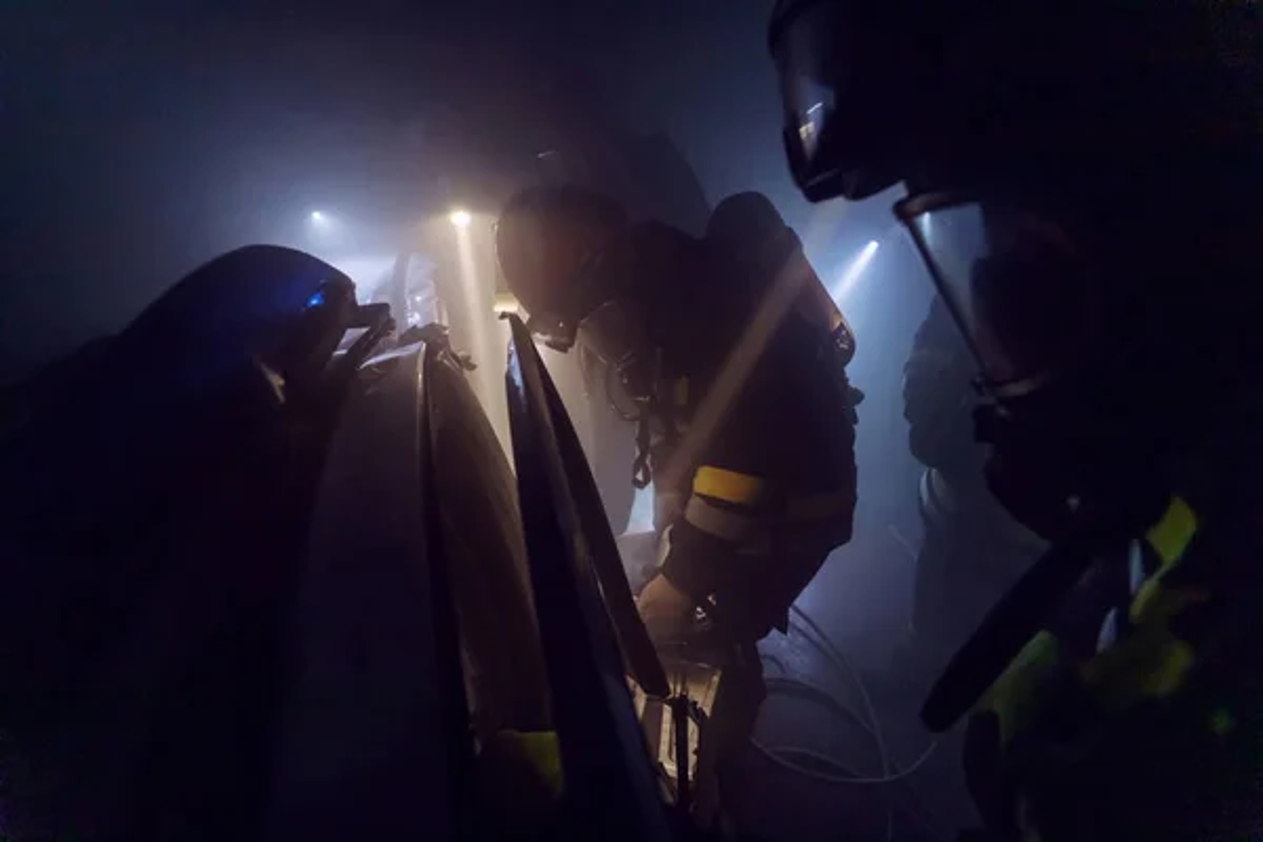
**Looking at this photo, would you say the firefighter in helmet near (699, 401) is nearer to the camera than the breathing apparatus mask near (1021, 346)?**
no

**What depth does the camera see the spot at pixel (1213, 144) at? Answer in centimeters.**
approx. 47.9 cm

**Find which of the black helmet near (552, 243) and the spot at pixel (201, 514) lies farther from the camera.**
the black helmet near (552, 243)

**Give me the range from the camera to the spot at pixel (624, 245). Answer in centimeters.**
approx. 108.0 cm

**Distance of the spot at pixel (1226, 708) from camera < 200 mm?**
no

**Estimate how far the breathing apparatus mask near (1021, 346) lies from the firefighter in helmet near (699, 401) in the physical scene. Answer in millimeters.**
approx. 605 mm

